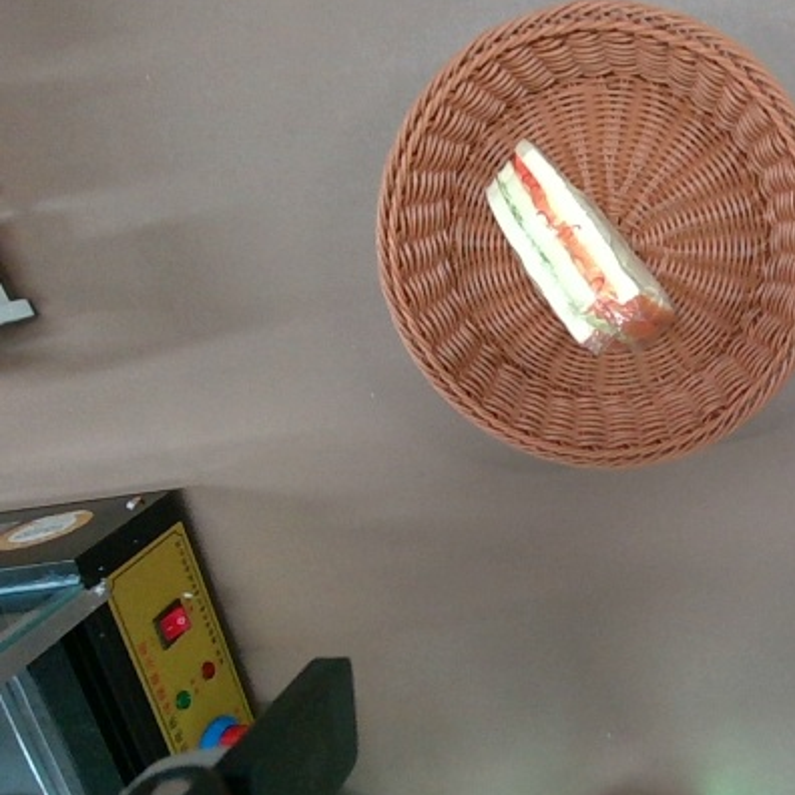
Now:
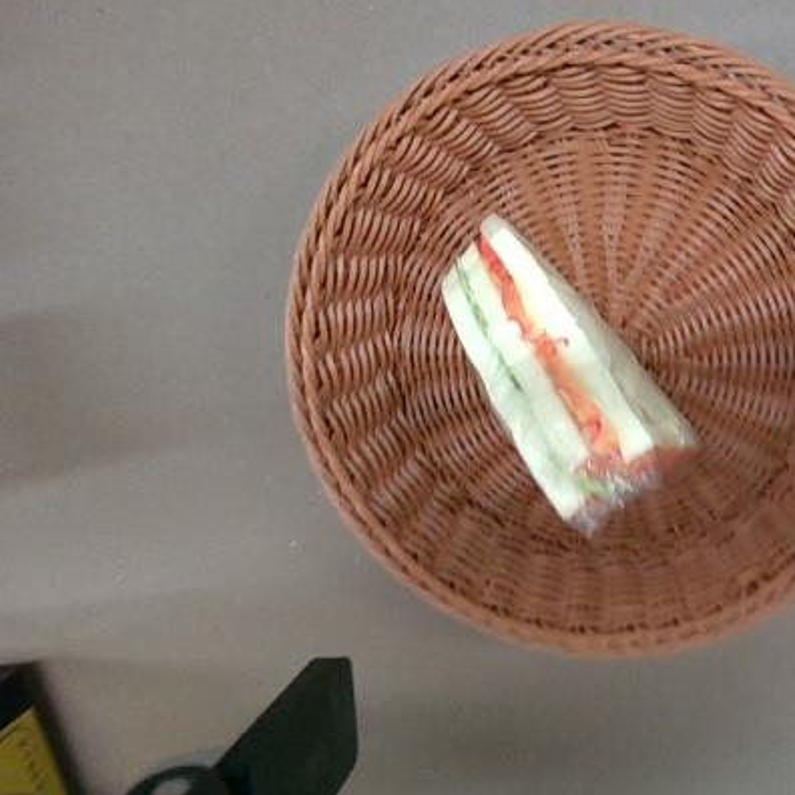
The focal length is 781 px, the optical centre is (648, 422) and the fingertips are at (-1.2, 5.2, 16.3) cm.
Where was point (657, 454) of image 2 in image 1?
[643, 301]
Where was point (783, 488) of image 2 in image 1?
[738, 346]
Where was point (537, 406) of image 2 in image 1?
[559, 271]
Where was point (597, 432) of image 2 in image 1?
[601, 285]
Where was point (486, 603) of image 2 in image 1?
[520, 428]
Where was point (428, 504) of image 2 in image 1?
[476, 359]
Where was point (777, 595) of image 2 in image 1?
[732, 419]
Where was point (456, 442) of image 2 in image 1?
[496, 314]
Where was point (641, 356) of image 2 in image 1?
[632, 245]
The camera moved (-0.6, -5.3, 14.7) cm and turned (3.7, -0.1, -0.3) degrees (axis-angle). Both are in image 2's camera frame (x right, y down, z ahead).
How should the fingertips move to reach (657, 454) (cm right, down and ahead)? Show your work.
In image 1: (643, 301)
Lens distortion: small
With the camera's turn undone = (643, 301) rotated by (-3.7, 0.1, 0.3) degrees = (645, 352)
Disparity in y = 352 − 454 = -102 px
Pixels from centre = 352 − 422 = -70 px
Depth = (focal length × move down − pixels from centre × move ahead) / disparity = (781 × (-5.3) − (-70) × 14.7) / (-102) = (-4139.3 − (-1029)) / (-102) = -3110.3 / (-102) = 30.5 cm
Right of the camera = (x − centre x) × depth / focal length = (657 − 648) × 30.5 / 781 = 0.4 cm
Down from the camera = (y − centre y) × depth / focal length = (454 − 422) × 30.5 / 781 = 1.2 cm
Offset = (right, down, depth) − fingertips = (0.4, 1.2, 30.5) − (-1.2, 5.2, 16.3) = (1.6, -4.0, 14.2) cm
Between the fingers? no
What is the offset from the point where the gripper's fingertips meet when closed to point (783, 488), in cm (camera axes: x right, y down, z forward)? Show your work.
In image 1: (738, 346)
Lens distortion: small
With the camera's turn undone = (738, 346) rotated by (-3.7, 0.1, 0.3) degrees = (739, 397)
Disparity in y = 397 − 488 = -91 px
Pixels from centre = 397 − 422 = -25 px
Depth = (focal length × move down − pixels from centre × move ahead) / disparity = (781 × (-5.3) − (-25) × 14.7) / (-91) = (-4139.3 − (-367.5)) / (-91) = -3771.8 / (-91) = 41.4 cm
Right of the camera = (x − centre x) × depth / focal length = (783 − 648) × 41.4 / 781 = 7.2 cm
Down from the camera = (y − centre y) × depth / focal length = (488 − 422) × 41.4 / 781 = 3.5 cm
Offset = (right, down, depth) − fingertips = (7.2, 3.5, 41.4) − (-1.2, 5.2, 16.3) = (8.4, -1.7, 25.1) cm
Between the fingers? no
